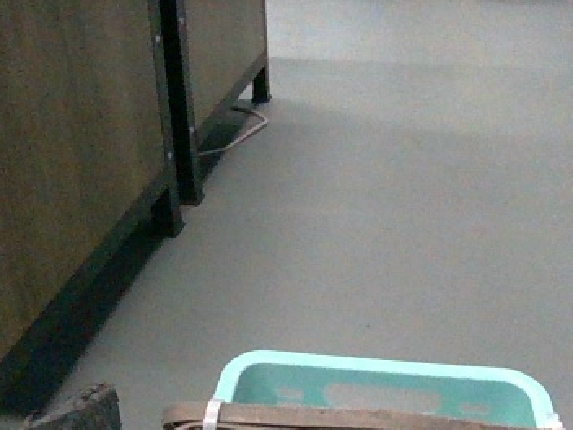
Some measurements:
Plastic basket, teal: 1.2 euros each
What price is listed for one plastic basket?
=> The listed price is 1.2 euros for each basket.
Can you tell how far the basket at (282,377) is from the camera? Use a full sentence.
=> The basket at (282,377) is at a depth of 59.1 cm.
How far is point (383,351) from where the picture was taken? Use a full sentence.
=> The distance between the lens and point (383,351) is 85.6 cm.
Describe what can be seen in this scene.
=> A plain grey floor fills most of the view, with wood-panelled furniture on dark metal frames along the left and a cable on the floor beside it. A teal plastic basket is partly visible at the bottom, with a brown strip-like object across its front.
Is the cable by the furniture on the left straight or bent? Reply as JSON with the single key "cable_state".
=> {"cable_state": "bent"}
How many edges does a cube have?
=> A cube has 12 edges.
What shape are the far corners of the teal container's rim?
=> The far corners of the rim are rounded.
